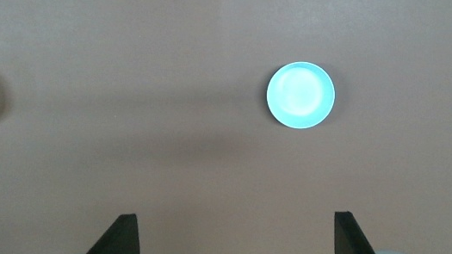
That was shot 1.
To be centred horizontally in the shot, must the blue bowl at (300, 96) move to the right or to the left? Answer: Left
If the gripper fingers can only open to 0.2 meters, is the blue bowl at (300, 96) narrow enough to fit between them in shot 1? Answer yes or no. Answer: Yes
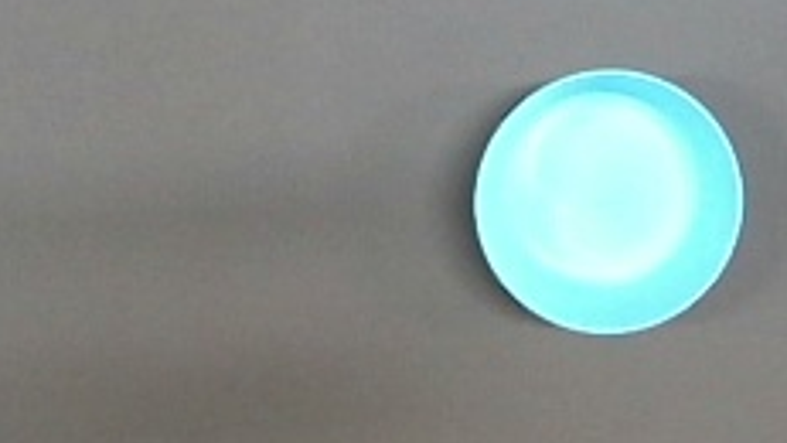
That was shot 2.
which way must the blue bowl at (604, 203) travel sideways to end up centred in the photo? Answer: Left
